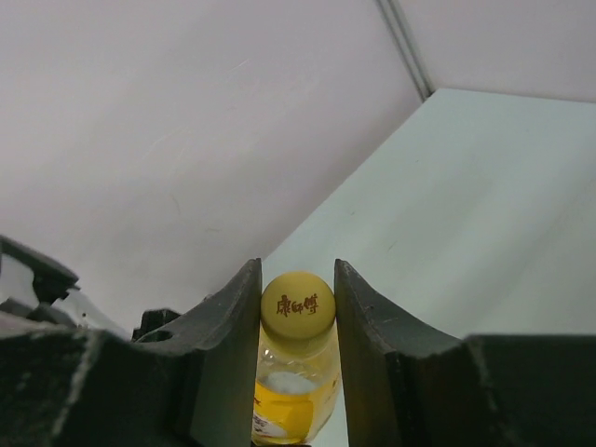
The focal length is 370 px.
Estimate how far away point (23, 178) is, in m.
0.619
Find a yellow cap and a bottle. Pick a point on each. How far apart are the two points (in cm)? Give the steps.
Yellow cap: pixel (299, 302), depth ≈ 13.3 cm
Bottle: pixel (299, 372), depth ≈ 16.9 cm
Gap across the image ≈ 4.1 cm
Depth gap = 16.9 − 13.3 = 3.6 cm
Straight-line distance = √(gap across the image² + depth gap²) = √(4.1² + 3.6²) = 5.5 cm
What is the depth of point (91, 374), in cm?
3.6
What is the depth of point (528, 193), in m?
0.553
